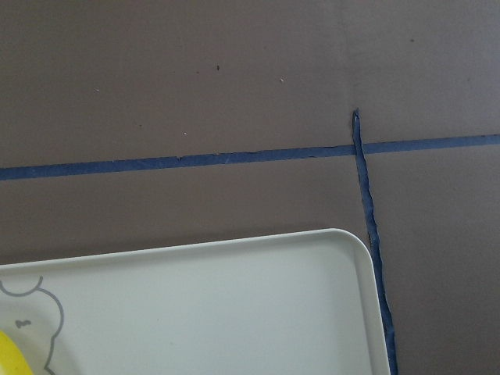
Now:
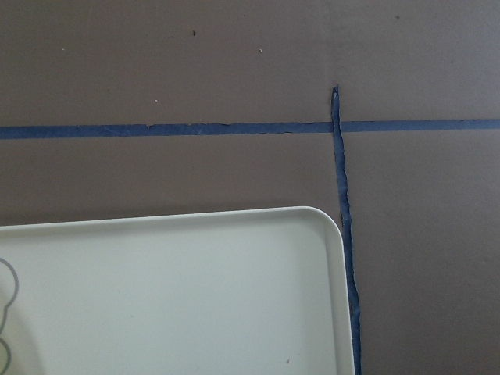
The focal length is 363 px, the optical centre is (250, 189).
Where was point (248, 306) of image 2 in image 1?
[282, 330]
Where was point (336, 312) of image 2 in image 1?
[370, 333]
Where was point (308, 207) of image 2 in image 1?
[335, 229]
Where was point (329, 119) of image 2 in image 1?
[351, 142]
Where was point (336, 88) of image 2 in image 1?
[356, 112]
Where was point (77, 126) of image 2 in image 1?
[113, 162]
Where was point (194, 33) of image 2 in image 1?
[217, 67]
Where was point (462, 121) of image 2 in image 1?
[483, 137]
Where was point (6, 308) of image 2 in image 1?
[53, 338]
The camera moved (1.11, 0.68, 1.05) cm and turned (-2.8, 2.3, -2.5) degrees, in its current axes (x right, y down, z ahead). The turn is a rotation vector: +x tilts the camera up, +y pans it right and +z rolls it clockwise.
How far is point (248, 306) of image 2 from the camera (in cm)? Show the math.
Match in image 1: (282, 330)
Lens distortion: small
With the camera's turn undone = (282, 330) rotated by (2.8, -2.3, 2.5) degrees = (261, 311)
Shift in x = 261 - 248 = 13 px
Pixels from centre = 261 - 250 = 11 px
Depth = (focal length * move right - pixels from centre * move ahead) / shift = (363 * 1.11 - 11 * 1.05) / 13 = (402.93 - 11.55) / 13 = 391.38 / 13 = 30.1 cm
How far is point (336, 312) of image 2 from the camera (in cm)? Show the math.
Match in image 1: (370, 333)
Lens distortion: small
With the camera's turn undone = (370, 333) rotated by (2.8, -2.3, 2.5) degrees = (346, 316)
Shift in x = 346 - 336 = 10 px
Pixels from centre = 346 - 250 = 96 px
Depth = (focal length * move right - pixels from centre * move ahead) / shift = (363 * 1.11 - 96 * 1.05) / 10 = (402.93 - 100.8) / 10 = 302.13 / 10 = 30.2 cm
